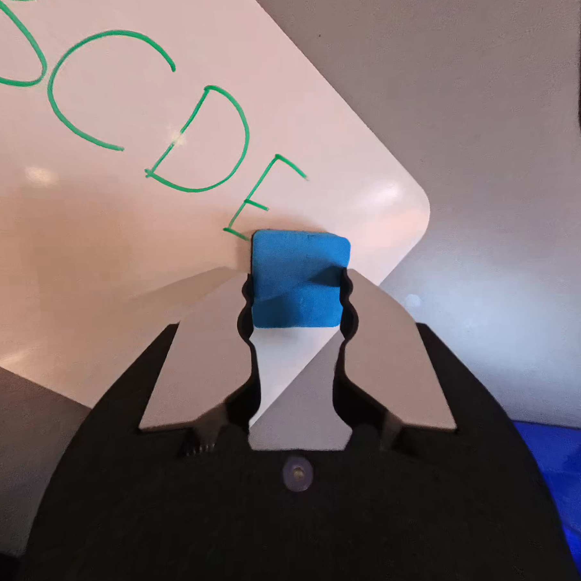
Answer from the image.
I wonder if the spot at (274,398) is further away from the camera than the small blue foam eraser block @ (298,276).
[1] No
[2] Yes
2
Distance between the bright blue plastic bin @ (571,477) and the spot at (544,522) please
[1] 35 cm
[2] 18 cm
2
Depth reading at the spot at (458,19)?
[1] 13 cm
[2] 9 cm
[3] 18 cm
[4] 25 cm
1
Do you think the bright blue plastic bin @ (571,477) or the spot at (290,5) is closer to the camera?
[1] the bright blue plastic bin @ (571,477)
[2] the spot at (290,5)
2
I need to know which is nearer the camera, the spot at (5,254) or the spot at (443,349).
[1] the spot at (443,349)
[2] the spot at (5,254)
1
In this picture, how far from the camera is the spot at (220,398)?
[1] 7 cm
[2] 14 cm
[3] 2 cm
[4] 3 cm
1
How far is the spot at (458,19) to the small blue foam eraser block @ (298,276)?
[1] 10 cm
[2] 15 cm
2
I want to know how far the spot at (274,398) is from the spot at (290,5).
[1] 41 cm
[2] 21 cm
2
